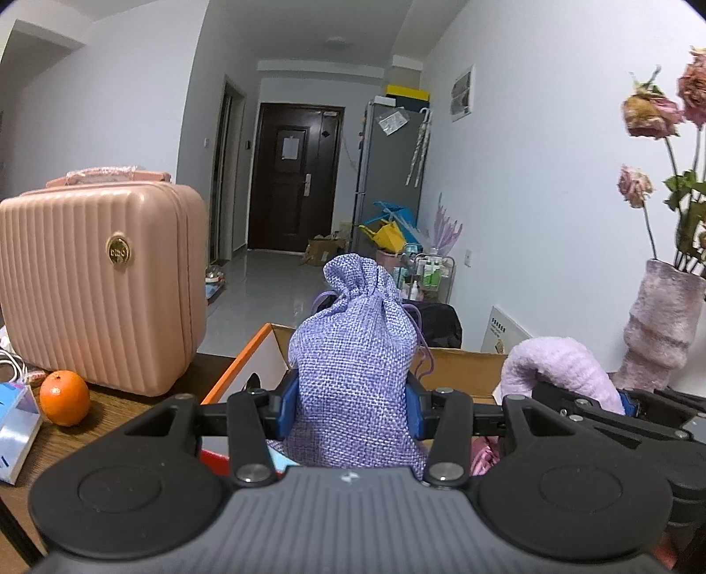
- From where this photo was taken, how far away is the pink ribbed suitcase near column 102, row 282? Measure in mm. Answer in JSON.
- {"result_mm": 258}
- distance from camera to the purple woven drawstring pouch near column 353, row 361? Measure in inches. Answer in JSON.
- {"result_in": 5.2}
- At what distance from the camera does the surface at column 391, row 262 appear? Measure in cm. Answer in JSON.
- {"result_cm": 245.0}
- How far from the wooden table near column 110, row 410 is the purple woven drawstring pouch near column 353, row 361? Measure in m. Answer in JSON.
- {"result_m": 0.327}
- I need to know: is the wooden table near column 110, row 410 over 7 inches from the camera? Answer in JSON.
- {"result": true}
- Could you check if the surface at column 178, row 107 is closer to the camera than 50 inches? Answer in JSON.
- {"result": false}
